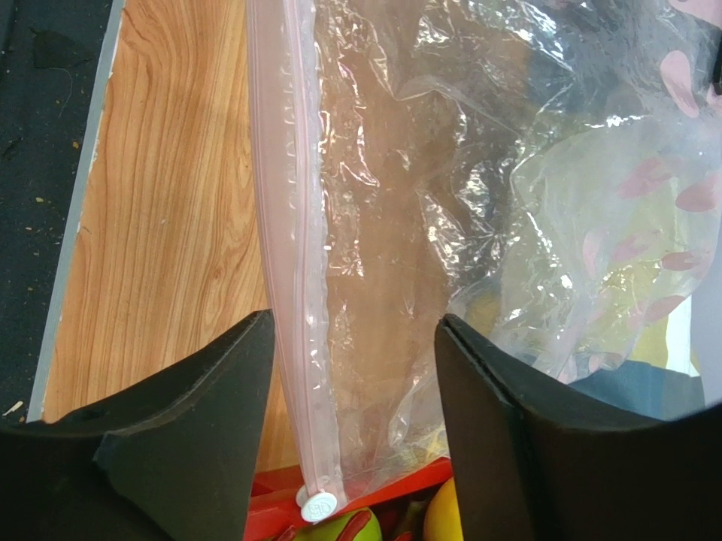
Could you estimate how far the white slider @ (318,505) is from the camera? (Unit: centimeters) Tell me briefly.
From the viewpoint of this photo, the white slider @ (318,505) is 18.5 cm away.

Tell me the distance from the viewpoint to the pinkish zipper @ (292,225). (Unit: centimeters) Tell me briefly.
The depth of the pinkish zipper @ (292,225) is 14.8 cm.

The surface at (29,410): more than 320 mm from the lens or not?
no

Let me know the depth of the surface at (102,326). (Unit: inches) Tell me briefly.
Relative to the camera, the surface at (102,326) sits at a depth of 8.8 in.

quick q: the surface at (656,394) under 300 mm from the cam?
no

